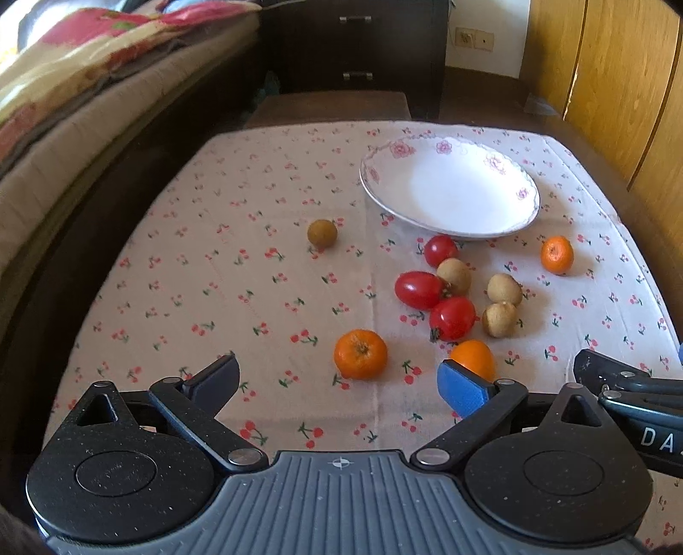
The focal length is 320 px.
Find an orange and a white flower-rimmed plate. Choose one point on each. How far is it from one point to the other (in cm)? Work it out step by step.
Orange: pixel (361, 355), depth ≈ 19.7 cm
White flower-rimmed plate: pixel (449, 185), depth ≈ 32.7 cm
Difference across the image ≈ 18.9 cm
Depth difference = 32.7 - 19.7 = 13.0 cm
Straight-line distance = √(difference across the image² + depth difference²) = √(18.9² + 13.0²) = 22.9 cm
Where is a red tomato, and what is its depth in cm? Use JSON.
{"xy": [451, 319], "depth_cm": 20.6}
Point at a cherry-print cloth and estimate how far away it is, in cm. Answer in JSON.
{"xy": [219, 270], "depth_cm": 27.2}
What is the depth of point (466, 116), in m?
1.009
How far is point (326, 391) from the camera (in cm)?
20.5
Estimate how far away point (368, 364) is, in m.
0.195
